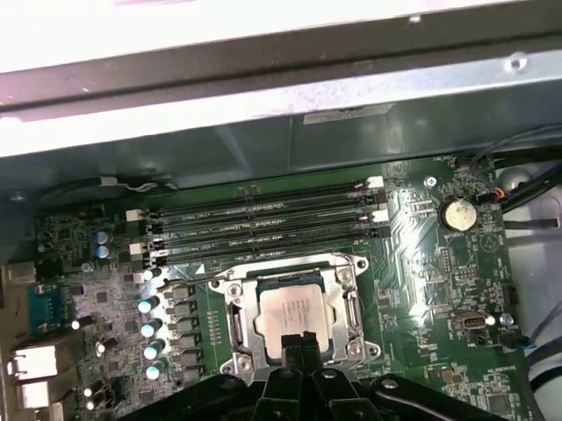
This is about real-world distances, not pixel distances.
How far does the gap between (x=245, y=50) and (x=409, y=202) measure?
0.18 meters

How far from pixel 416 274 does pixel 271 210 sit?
102 mm

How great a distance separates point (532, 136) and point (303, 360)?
201 mm

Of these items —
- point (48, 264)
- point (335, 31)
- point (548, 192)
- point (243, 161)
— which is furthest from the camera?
point (548, 192)

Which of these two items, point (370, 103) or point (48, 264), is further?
point (48, 264)

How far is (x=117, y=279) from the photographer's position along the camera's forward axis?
22.5cm

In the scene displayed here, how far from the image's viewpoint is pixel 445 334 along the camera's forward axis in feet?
0.73

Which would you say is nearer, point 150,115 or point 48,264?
point 150,115

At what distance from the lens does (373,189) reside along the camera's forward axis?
213 mm

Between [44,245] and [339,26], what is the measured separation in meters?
0.23

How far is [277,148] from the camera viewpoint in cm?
15.9

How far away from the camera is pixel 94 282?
0.739ft

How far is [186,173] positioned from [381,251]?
13.0 cm

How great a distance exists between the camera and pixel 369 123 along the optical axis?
0.14 meters

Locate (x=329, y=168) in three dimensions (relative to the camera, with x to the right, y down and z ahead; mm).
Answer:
(32, -28, 218)

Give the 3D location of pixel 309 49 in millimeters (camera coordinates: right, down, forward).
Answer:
(7, -36, 77)

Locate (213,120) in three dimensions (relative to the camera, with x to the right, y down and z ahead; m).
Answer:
(-0.015, -0.021, 0.077)

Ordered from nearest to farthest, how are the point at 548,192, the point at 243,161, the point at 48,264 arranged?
the point at 243,161 < the point at 48,264 < the point at 548,192

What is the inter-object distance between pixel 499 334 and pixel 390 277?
7.9cm

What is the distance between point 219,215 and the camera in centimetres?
22.5

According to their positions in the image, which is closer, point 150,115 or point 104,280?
point 150,115

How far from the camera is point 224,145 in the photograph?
0.15 m

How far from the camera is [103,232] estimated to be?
0.715 ft
